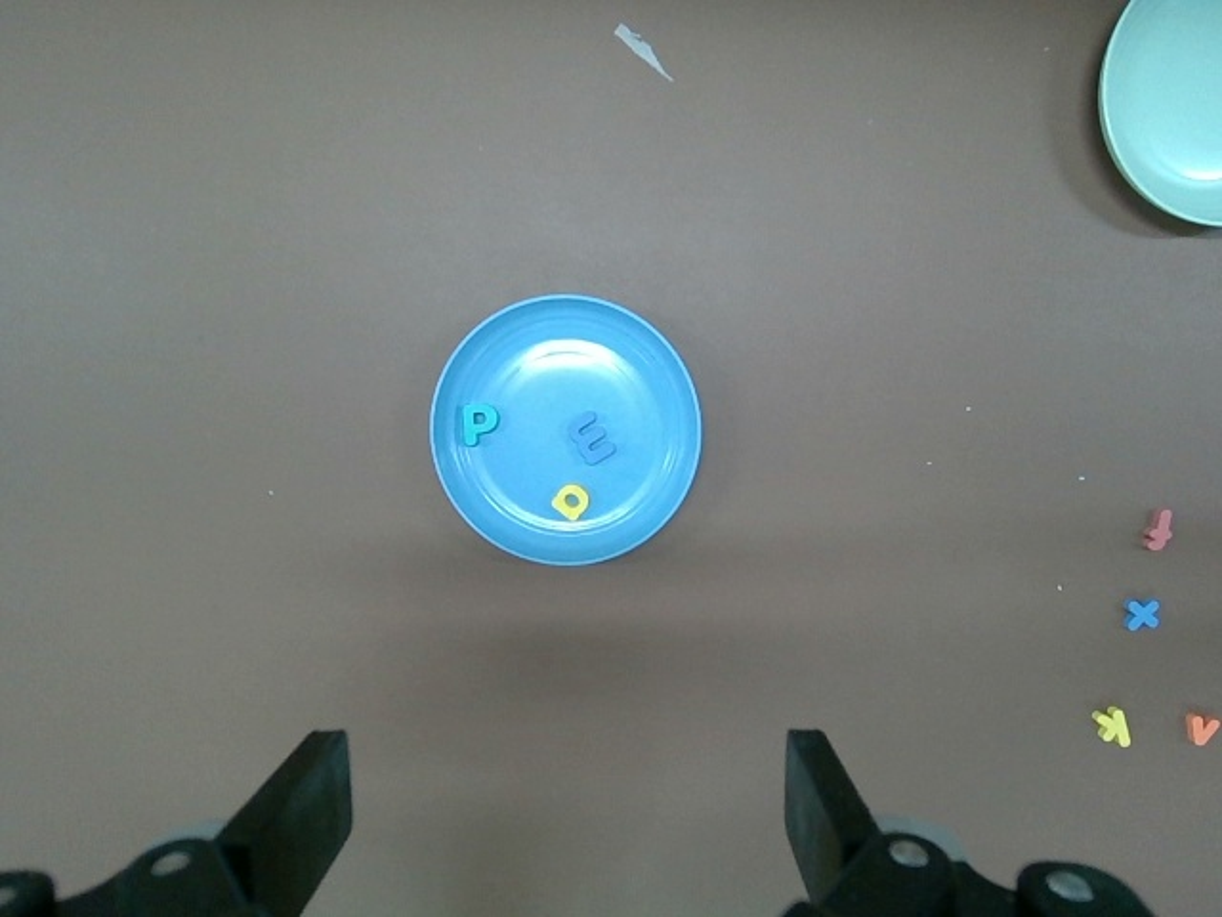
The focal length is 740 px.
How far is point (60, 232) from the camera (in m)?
0.54
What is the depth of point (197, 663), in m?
0.58
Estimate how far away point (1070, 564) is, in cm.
58.1
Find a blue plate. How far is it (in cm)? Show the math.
Location: (556, 360)
Opposite edges: (430, 430), (701, 430)
Apparent size = 701 - 430 = 271 px
Physical size ~ 19.7 cm
Depth = focal length * physical size / apparent size = 740 * 19.7 / 271 = 53.8 cm
